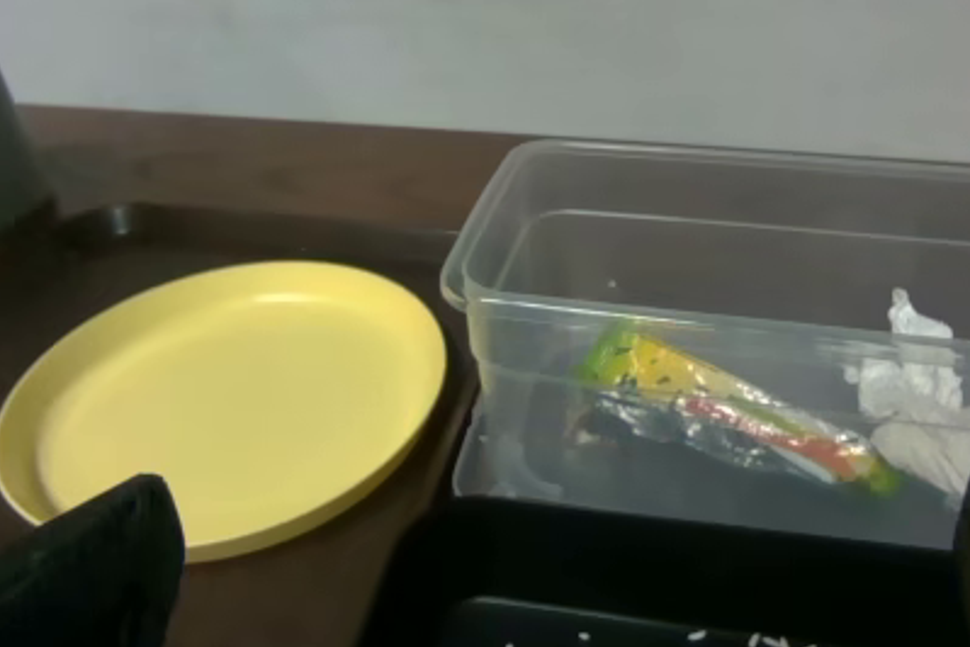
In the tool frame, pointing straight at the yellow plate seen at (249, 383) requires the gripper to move down.
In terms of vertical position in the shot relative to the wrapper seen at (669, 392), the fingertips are further down.
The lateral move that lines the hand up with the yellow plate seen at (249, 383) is 6 in left.
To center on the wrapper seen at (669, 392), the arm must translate right.
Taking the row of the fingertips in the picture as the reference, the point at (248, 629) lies below it.
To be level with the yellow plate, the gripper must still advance 9 in.
